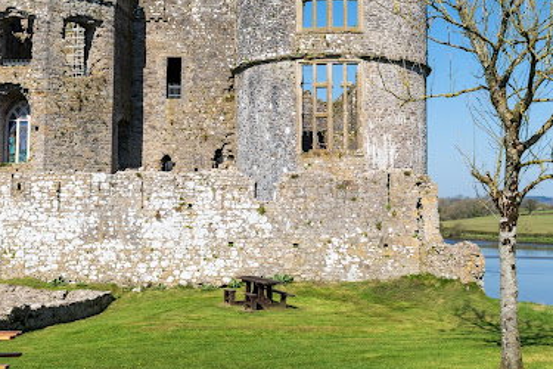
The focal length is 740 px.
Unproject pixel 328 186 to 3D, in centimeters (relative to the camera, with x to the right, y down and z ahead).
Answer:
(162, 6, 2302)

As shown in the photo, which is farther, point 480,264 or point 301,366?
point 480,264

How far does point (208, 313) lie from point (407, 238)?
699 cm

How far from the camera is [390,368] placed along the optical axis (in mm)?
12848

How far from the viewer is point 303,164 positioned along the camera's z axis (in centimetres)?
2555

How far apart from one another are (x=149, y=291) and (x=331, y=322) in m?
7.27

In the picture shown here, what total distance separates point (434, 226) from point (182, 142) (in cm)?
1260

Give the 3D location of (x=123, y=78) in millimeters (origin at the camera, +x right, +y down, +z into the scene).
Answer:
(-6176, -4278, 30173)

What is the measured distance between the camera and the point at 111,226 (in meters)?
23.5

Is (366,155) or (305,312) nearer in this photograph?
(305,312)

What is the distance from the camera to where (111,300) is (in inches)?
858

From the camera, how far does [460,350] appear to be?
46.9 feet

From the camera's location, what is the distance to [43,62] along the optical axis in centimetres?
2770

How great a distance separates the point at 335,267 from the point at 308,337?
7.02m

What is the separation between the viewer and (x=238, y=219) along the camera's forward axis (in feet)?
76.0

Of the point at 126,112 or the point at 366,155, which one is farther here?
the point at 126,112

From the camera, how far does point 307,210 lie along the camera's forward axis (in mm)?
23027

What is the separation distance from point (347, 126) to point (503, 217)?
13940 millimetres

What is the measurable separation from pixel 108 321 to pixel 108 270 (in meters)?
4.81

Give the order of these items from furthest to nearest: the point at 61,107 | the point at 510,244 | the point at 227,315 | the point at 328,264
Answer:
the point at 61,107
the point at 328,264
the point at 227,315
the point at 510,244

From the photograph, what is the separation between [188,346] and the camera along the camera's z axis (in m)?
14.9

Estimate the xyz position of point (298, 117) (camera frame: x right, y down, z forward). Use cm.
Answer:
(78, -235, 2582)

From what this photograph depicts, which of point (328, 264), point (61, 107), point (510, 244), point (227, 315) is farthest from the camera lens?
point (61, 107)
